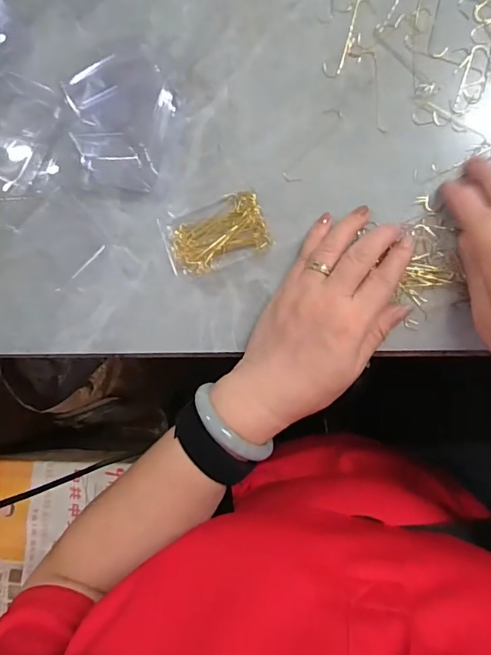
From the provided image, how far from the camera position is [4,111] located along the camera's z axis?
1.276 feet

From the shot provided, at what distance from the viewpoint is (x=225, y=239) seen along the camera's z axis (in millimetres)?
353

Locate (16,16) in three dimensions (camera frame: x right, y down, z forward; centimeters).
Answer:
(-18.5, -25.2, 37.9)

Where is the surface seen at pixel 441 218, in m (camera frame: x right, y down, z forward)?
(0.139, -0.077, 0.331)

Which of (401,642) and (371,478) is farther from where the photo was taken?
(371,478)

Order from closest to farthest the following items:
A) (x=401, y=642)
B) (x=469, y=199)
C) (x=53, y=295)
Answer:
(x=401, y=642), (x=469, y=199), (x=53, y=295)

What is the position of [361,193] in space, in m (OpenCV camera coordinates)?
(0.085, -0.098, 0.345)

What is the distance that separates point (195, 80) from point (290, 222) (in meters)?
0.14

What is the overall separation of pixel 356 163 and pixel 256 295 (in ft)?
0.40

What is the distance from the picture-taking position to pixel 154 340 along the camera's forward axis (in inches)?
14.39

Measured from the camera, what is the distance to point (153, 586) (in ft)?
0.79

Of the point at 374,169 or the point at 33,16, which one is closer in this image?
the point at 374,169

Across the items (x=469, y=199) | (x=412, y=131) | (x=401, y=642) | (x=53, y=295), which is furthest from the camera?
(x=53, y=295)

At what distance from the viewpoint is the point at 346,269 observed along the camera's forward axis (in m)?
0.31

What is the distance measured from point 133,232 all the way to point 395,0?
0.26m

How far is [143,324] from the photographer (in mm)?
366

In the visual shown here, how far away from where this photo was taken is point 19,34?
0.38 metres

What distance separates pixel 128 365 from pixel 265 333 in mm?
509

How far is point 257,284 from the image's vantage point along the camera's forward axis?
353mm

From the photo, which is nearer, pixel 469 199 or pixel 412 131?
pixel 469 199

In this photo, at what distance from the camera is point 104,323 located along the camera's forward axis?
0.37 meters

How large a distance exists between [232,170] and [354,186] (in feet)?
0.31

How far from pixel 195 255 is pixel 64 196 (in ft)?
0.41
